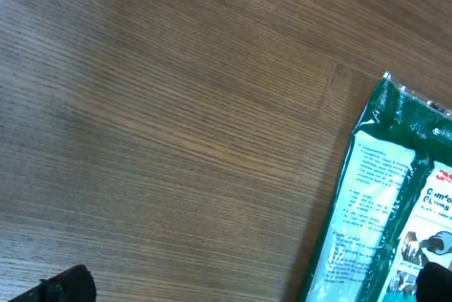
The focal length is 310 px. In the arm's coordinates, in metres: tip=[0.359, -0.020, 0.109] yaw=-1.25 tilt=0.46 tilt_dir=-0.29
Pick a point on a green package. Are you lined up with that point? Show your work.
Green package: at (418, 152)
Where the gripper would land: (204, 206)
Gap right in the image: about 0.165 m
Gap up in the image: about 0.039 m
Image right, in the arm's axes = (cos(yaw), sin(yaw)) = (cos(-1.25), sin(-1.25)) = (0.315, -0.949)
Image up, in the arm's axes = (-sin(yaw), cos(yaw)) = (0.949, 0.315)
Move = gap right * image right + gap up * image up = 0.165 * (0.315, -0.949) + 0.039 * (0.949, 0.315) = (0.089, -0.144) m
New position = tip + move = (0.359, -0.020) + (0.089, -0.144) = (0.448, -0.164) m
Length of the move = sqrt(0.089^2 + (-0.144)^2) = 0.169 m
Lined up (within 0.02 m)? 0.169 >= 0.02, so no
